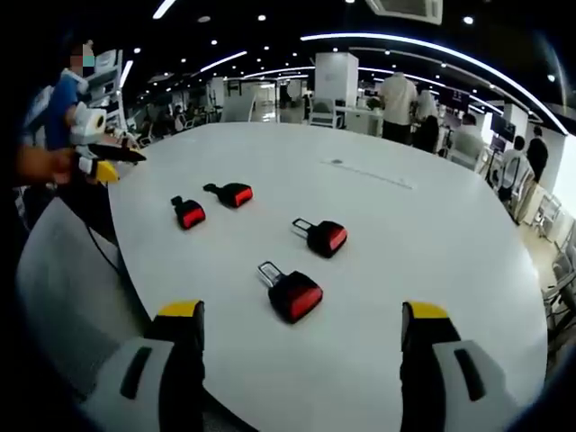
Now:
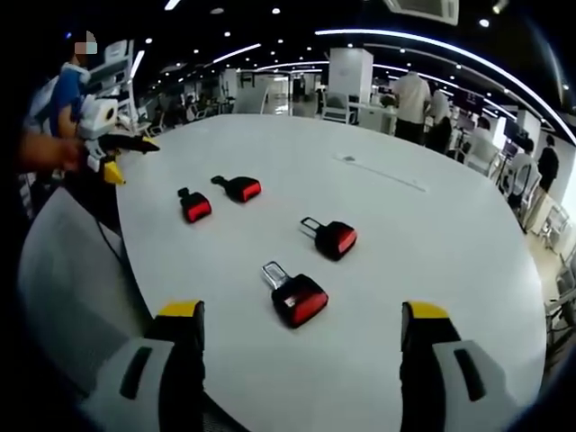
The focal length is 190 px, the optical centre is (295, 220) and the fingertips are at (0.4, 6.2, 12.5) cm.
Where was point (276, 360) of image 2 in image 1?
[276, 356]
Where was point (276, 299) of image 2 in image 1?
[273, 296]
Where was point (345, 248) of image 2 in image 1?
[336, 246]
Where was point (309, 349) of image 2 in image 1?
[306, 346]
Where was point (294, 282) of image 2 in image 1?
[289, 279]
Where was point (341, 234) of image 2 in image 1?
[332, 232]
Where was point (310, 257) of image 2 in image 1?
[303, 256]
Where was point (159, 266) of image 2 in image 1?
[156, 272]
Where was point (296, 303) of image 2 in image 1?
[292, 299]
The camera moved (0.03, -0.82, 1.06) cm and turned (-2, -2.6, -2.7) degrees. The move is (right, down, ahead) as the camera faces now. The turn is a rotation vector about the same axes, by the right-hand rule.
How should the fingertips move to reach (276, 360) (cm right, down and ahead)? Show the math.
Match in image 1: (276, 356)
Lens distortion: too large to triangulate
Estimated depth ≈ 15.5 cm
Right of the camera ≈ -1.9 cm
Down from the camera ≈ 14.4 cm
From the fingertips = (right, down, depth) - fingertips = (-1.9, 14.4, 15.5) - (0.4, 6.2, 12.5) = (-2.3, 8.2, 3.0) cm
Between the fingers? no
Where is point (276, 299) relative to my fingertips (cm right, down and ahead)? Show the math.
Match in image 1: (273, 296)
Lens distortion: small
With the camera's turn undone = (273, 296) rotated by (2, 2.6, 2.7) degrees = (279, 287)
Disparity in y = 287 - 299 = -12 px
Pixels from centre = 287 - 220 = 67 px
Depth = (focal length * move down - pixels from centre * move ahead) / disparity = (190 * (-0.82) - 67 * 1.06) / (-12) = (-155.8 - 71.02) / (-12) = -226.82 / (-12) = 18.9 cm
Right of the camera ≈ -2.0 cm
Down from the camera ≈ 8.4 cm
From the fingertips = (right, down, depth) - fingertips = (-2.0, 8.4, 18.9) - (0.4, 6.2, 12.5) = (-2.4, 2.2, 6.4) cm
Between the fingers? no
